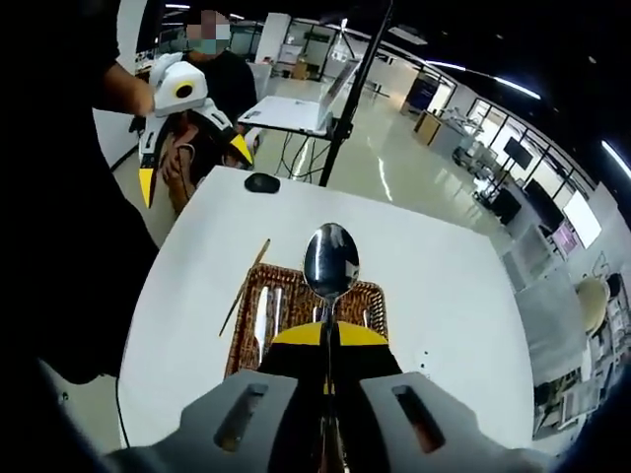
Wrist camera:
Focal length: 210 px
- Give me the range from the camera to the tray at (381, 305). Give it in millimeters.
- 369 mm
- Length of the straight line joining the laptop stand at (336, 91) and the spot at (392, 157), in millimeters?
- 2958 mm
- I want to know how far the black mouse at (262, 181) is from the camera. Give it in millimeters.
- 540 mm
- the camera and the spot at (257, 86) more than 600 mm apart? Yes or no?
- Yes
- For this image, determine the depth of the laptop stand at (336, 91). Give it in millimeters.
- 528 mm
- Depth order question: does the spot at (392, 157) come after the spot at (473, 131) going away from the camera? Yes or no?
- No
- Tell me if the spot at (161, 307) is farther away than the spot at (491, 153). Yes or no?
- No
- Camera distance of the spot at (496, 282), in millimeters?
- 593 mm
